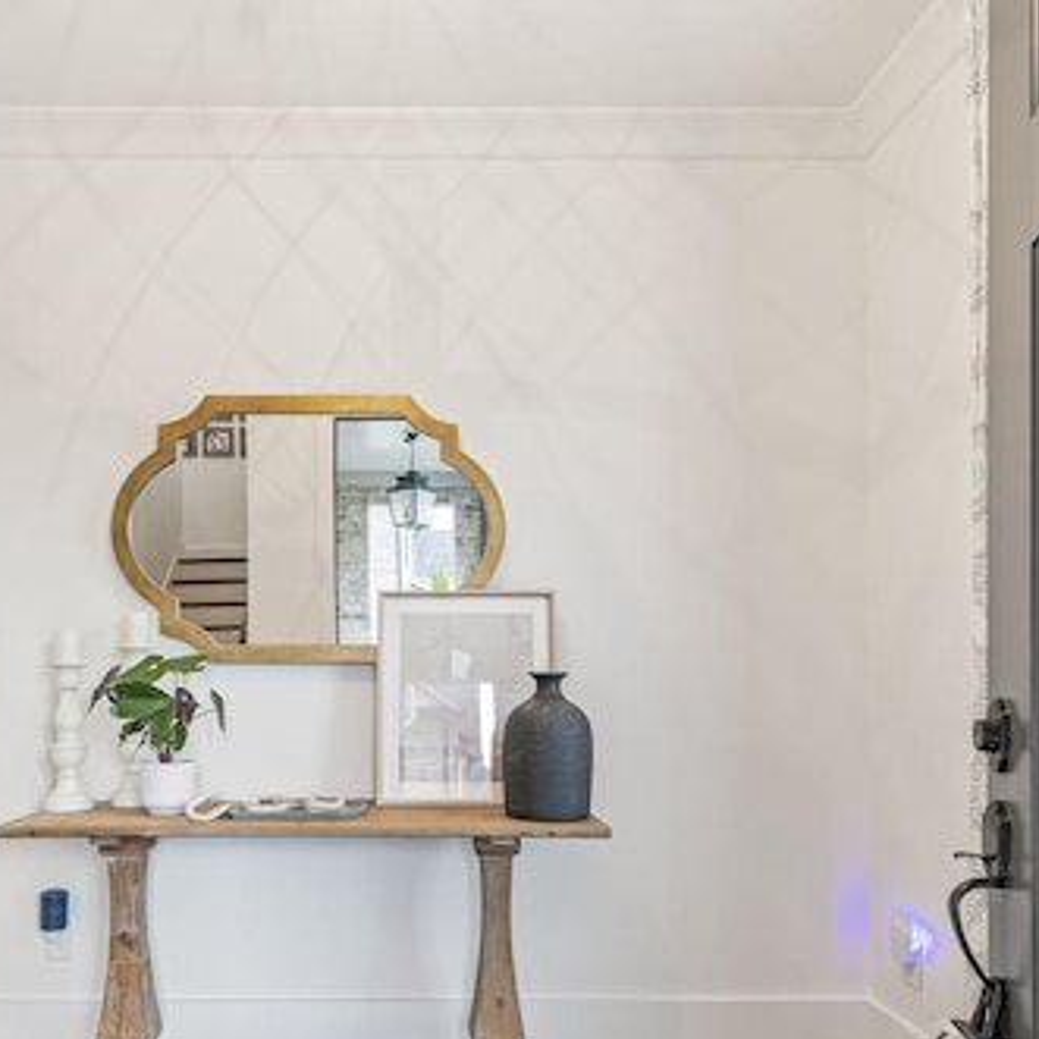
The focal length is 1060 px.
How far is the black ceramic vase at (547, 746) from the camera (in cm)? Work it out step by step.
Opposite edges: (547, 670), (546, 823)
Real span ≈ 35.5 cm
Apparent span = √((547 − 546)² + (823 − 670)²) = 153 px
Depth = focal length × real span ÷ apparent span = 1060 × 35.5 ÷ 153 = 245.9 cm
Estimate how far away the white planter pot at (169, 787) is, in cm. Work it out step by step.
Opposite edges: (139, 787), (198, 787)
Real span ≈ 14.3 cm
Apparent span = 198 − 139 = 59 px
Depth = focal length × real span ÷ apparent span = 1060 × 14.3 ÷ 59 = 256.9 cm
